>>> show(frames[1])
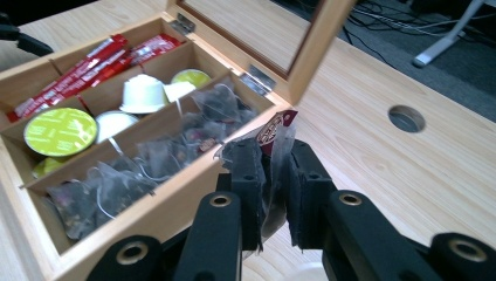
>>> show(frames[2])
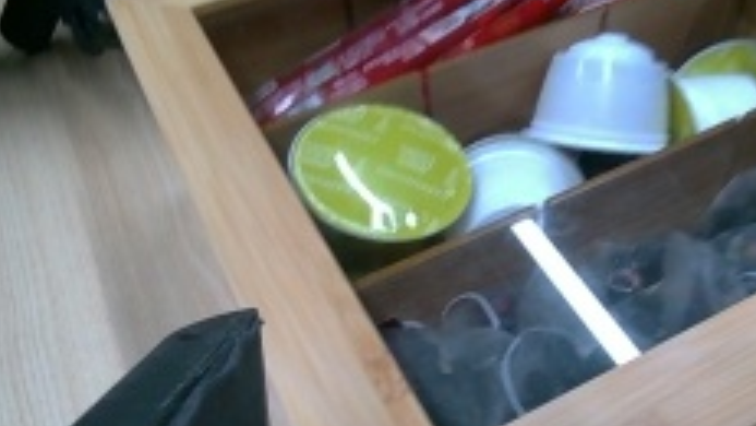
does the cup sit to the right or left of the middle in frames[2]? Right.
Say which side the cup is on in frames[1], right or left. Left.
